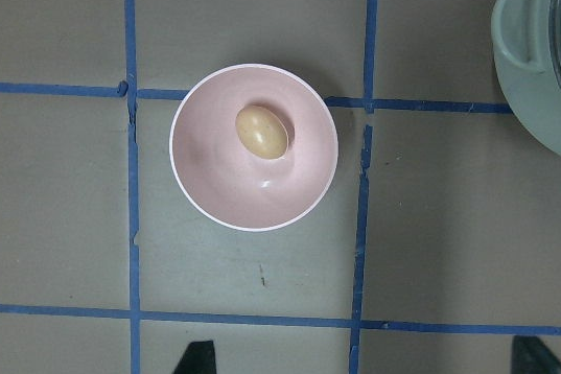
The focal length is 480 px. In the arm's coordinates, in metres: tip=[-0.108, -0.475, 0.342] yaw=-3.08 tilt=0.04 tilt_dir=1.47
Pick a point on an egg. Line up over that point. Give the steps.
Egg: pixel (262, 134)
Spot straight below the gripper: (336, 184)
Error right in the picture ≈ -0.070 m
Error up in the picture ≈ 0.056 m
Picture right, in the arm's axes = (cos(yaw), sin(yaw)) = (cos(-3.08), sin(-3.08)) = (-0.998, -0.062)
Picture up, in the arm's axes = (-sin(yaw), cos(yaw)) = (0.062, -0.998)
Move = error right * picture right + error up * picture up = -0.070 * (-0.998, -0.062) + 0.056 * (0.062, -0.998) = (0.073, -0.052) m
New position = tip + move = (-0.108, -0.475) + (0.073, -0.052) = (-0.035, -0.527) m
Distance to move = sqrt(0.073^2 + (-0.052)^2) = 0.090 m
Already lined up (within 0.02 m)? 0.090 >= 0.02, so no
